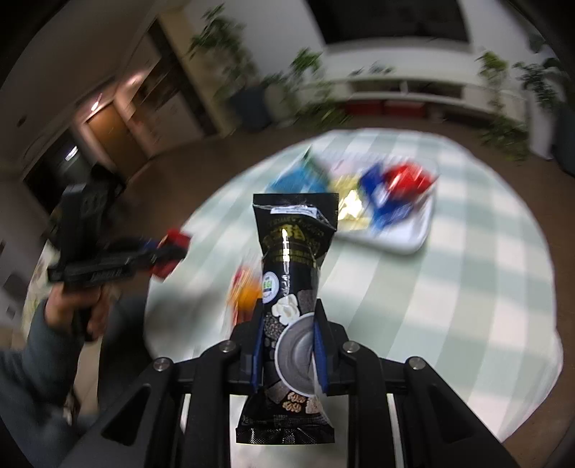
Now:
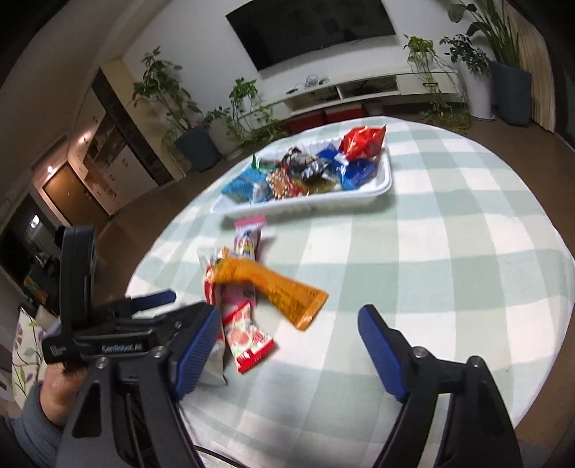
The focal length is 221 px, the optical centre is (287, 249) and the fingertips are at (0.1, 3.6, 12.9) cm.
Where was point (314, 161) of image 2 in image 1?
[357, 187]
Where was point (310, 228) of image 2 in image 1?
[340, 253]
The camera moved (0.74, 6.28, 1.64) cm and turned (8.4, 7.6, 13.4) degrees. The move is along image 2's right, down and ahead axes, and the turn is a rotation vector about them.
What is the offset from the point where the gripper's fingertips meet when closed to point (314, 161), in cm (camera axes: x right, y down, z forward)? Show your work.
In image 1: (357, 187)
Lens distortion: small
Without the rotation = (357, 187) rotated by (-8.4, -7.6, -13.4) degrees = (313, 212)
Shift in y = 212 - 161 = 51 px
Pixels from centre = 212 - 249 = -37 px
Depth = (focal length * move down - pixels from centre * move ahead) / shift = (221 * 6.28 - (-37) * 1.64) / 51 = (1387.88 - (-60.68)) / 51 = 1448.56 / 51 = 28.4 cm
Right of the camera: about 3.7 cm
Down from the camera: about -12.1 cm
From the fingertips = (right, down, depth) - fingertips = (3.7, -12.1, 28.4) - (0.1, 3.6, 12.9) = (3.6, -15.7, 15.5) cm
Would closing now pinch that exact spot? no
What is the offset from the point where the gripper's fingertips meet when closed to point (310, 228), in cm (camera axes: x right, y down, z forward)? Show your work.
In image 1: (340, 253)
Lens distortion: small
Without the rotation = (340, 253) rotated by (-8.4, -7.6, -13.4) degrees = (314, 276)
Shift in y = 276 - 228 = 48 px
Pixels from centre = 276 - 249 = 27 px
Depth = (focal length * move down - pixels from centre * move ahead) / shift = (221 * 6.28 - 27 * 1.64) / 48 = (1387.88 - 44.28) / 48 = 1343.6 / 48 = 28.0 cm
Right of the camera = (x - centre x) * depth / focal length = (310 - 287) * 28.0 / 221 = 2.9 cm
Down from the camera = (y - centre y) * depth / focal length = (228 - 249) * 28.0 / 221 = -2.7 cm
From the fingertips = (right, down, depth) - fingertips = (2.9, -2.7, 28.0) - (0.1, 3.6, 12.9) = (2.8, -6.3, 15.1) cm
Would closing now pinch that exact spot? no
